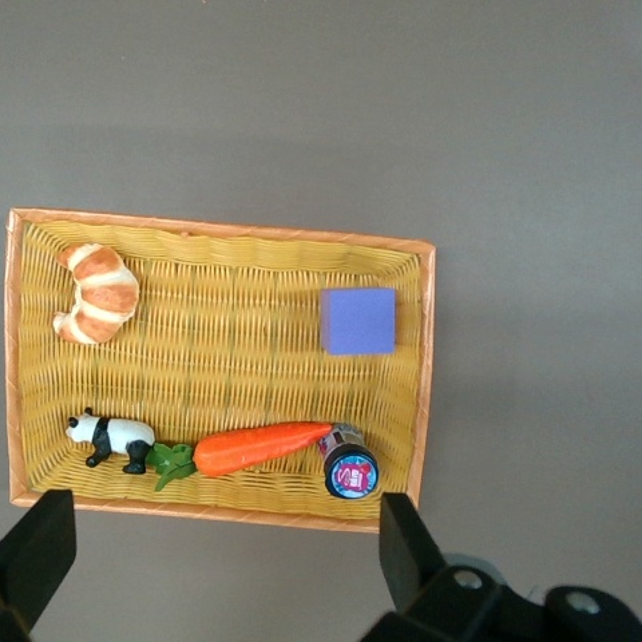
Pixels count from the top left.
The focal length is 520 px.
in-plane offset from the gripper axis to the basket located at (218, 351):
3.3 centimeters to the left, 0.3 centimeters up
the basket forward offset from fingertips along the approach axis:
38.1 centimeters
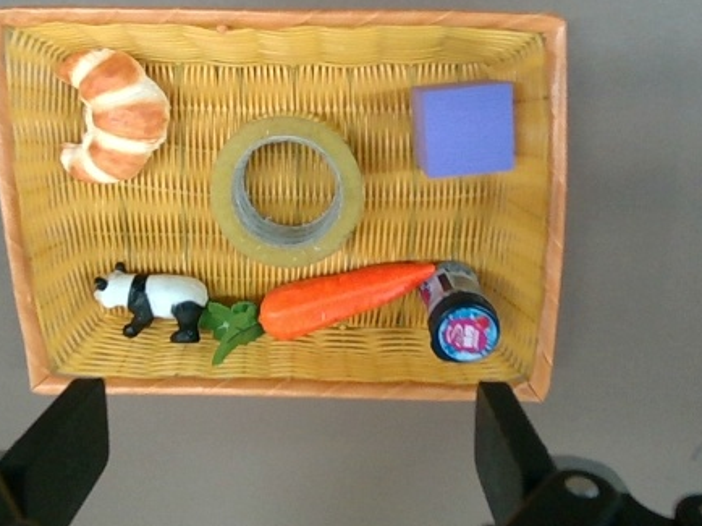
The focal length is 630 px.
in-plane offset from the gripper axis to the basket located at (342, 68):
1.9 centimeters to the right, 12.1 centimeters up
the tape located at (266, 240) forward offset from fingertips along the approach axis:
30.0 centimeters
